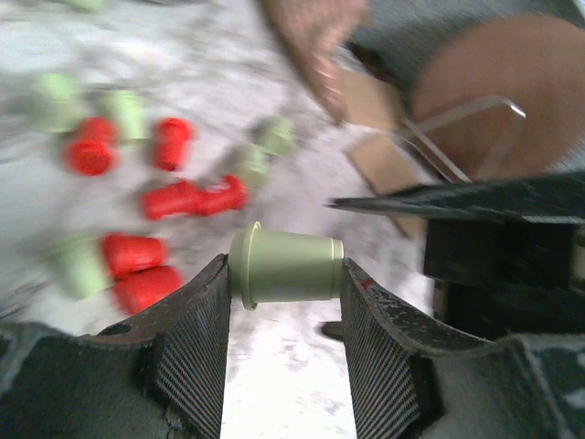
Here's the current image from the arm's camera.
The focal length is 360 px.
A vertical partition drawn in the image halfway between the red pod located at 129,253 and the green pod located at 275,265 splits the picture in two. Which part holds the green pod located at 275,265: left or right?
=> right
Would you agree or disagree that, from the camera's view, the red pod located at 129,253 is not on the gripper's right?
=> agree
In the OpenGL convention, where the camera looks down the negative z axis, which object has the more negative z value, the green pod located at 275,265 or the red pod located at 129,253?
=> the red pod
